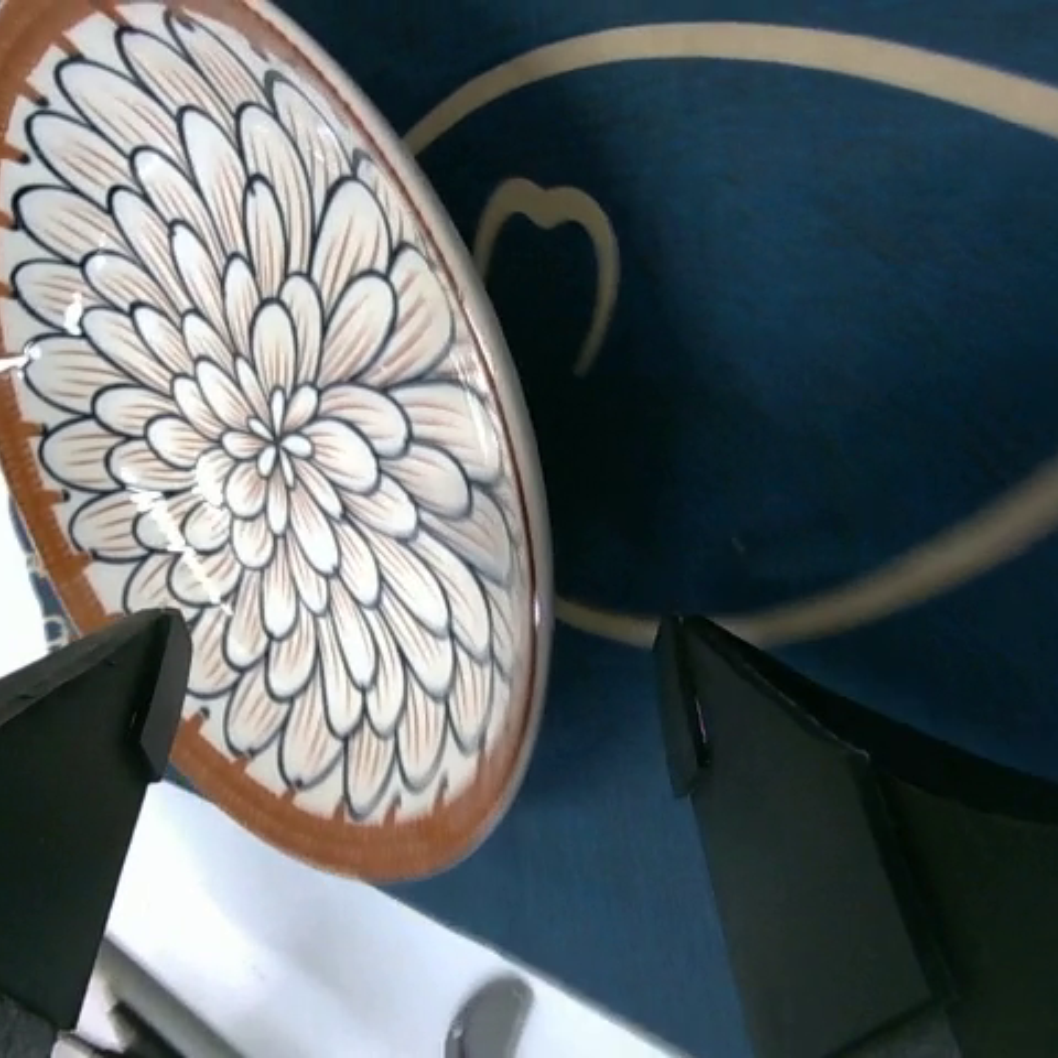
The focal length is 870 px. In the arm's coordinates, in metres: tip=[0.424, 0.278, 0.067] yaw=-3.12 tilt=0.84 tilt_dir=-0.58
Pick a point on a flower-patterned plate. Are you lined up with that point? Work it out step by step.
Flower-patterned plate: pixel (252, 406)
Spot straight below the gripper: (518, 578)
Error right in the image ≈ -0.088 m
Error up in the image ≈ 0.015 m
Image right, in the arm's axes = (cos(yaw), sin(yaw)) = (cos(-3.12), sin(-3.12)) = (-1.000, -0.022)
Image up, in the arm's axes = (-sin(yaw), cos(yaw)) = (0.022, -1.000)
Move = error right * image right + error up * image up = -0.088 * (-1.000, -0.022) + 0.015 * (0.022, -1.000) = (0.088, -0.013) m
New position = tip + move = (0.424, 0.278) + (0.088, -0.013) = (0.512, 0.265) m
Length of the move = sqrt(0.088^2 + (-0.013)^2) = 0.089 m
Lined up (within 0.02 m)? 0.089 >= 0.02, so no
